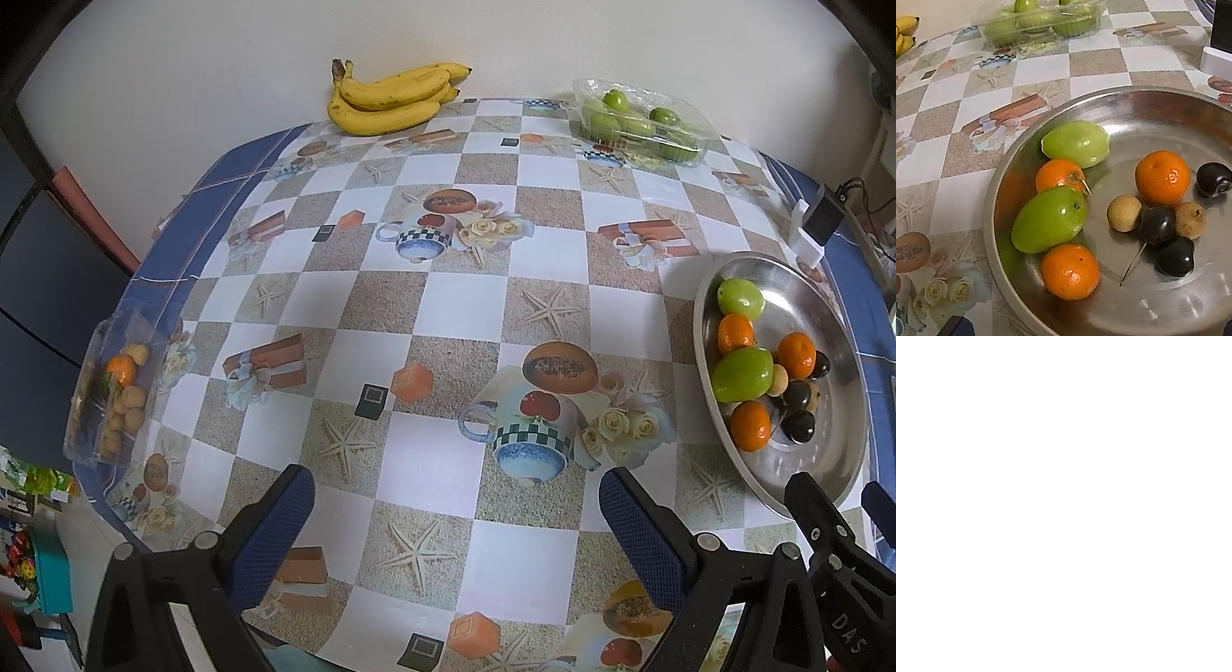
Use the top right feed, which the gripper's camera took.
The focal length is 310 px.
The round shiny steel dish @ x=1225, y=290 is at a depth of 17.4 cm.
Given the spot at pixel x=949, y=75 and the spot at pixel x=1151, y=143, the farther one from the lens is the spot at pixel x=949, y=75.
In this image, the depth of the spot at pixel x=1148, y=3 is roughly 46.9 cm.
